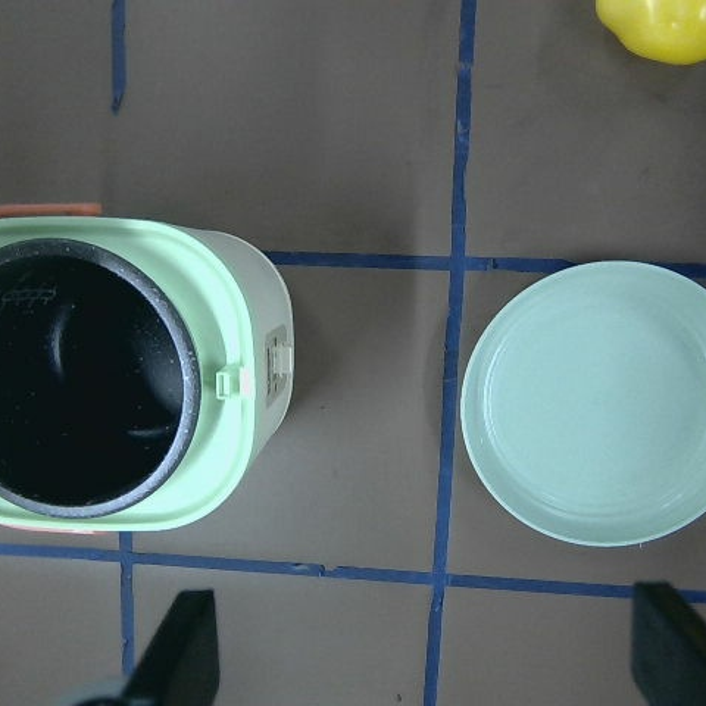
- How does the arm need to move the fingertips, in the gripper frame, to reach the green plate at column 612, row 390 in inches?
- 6.2 in to the right, then 0.1 in up, then 12.6 in forward
